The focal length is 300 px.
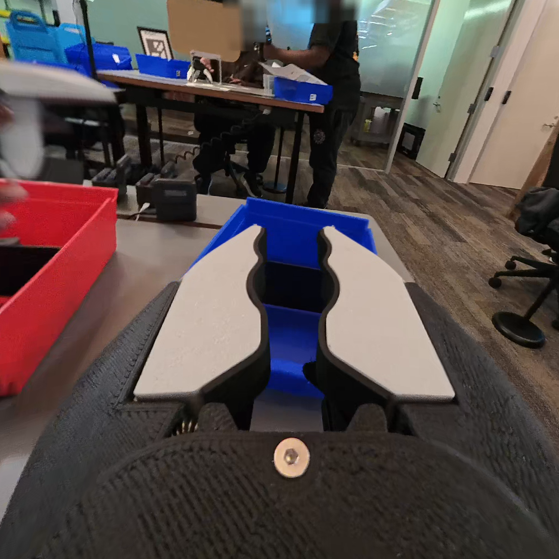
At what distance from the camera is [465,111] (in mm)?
3664

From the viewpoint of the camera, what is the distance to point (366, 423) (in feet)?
0.198

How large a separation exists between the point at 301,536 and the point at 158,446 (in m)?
0.027

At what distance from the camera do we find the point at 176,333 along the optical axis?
3.17 inches

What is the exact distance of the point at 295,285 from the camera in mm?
417

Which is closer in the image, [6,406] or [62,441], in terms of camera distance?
[62,441]

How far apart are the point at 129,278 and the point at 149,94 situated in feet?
5.175

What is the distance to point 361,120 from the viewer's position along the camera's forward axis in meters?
3.617

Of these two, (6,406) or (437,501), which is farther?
(6,406)

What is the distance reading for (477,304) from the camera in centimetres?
173.6

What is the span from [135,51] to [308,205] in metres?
2.839

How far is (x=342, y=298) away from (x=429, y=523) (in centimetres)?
5.2

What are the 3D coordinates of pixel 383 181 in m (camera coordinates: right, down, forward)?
(1.321, -1.258, 3.598)

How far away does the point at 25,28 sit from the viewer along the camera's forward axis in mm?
1629

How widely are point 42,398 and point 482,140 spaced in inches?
192.70

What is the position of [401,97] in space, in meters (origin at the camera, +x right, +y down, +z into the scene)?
(1.544, -2.305, 3.445)

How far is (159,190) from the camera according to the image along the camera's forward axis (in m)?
0.560

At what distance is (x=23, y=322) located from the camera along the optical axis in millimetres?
286

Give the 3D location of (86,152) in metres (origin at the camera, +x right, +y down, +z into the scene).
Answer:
(-1.405, -0.961, 2.207)

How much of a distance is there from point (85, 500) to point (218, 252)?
73 mm

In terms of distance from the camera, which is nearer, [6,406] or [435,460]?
[435,460]
